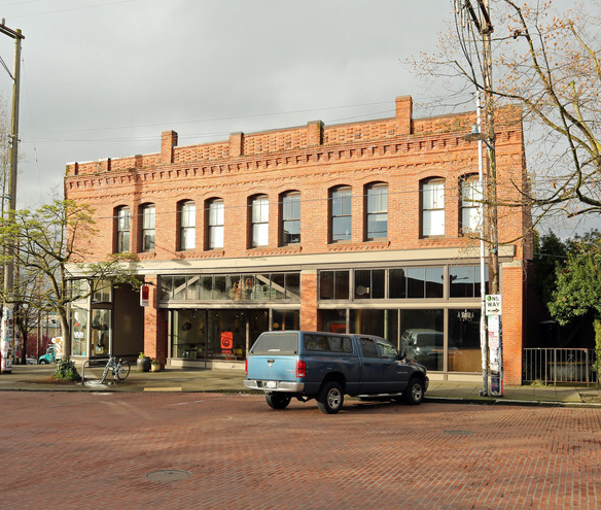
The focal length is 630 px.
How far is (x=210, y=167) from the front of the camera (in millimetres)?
26340

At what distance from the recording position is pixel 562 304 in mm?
21278

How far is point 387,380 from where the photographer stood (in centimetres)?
1600

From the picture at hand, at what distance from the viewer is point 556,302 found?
21.6 metres

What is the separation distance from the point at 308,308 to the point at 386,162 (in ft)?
20.4

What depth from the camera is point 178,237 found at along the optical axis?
26951mm

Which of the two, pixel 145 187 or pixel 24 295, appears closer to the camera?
pixel 24 295

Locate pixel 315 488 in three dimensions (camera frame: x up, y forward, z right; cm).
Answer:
(-287, 768, 18)

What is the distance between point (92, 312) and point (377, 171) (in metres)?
14.5

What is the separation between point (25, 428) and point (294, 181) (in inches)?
587

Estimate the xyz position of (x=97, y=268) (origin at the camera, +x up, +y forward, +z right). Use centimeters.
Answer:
(-48, 2261, -736)

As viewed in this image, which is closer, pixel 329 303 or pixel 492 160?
pixel 492 160

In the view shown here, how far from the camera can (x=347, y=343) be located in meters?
15.4

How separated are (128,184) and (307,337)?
53.4 ft

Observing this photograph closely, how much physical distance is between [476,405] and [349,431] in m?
6.40

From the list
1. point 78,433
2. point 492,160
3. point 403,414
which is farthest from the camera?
point 492,160

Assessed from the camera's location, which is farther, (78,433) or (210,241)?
(210,241)

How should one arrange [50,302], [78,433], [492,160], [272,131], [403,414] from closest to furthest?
[78,433], [403,414], [492,160], [50,302], [272,131]

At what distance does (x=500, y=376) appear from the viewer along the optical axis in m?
18.0

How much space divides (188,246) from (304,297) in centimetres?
605

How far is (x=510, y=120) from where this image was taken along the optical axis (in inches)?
626

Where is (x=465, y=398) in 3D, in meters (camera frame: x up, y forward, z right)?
(-4.02, 17.63, 4.63)

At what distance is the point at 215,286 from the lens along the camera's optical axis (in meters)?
26.1
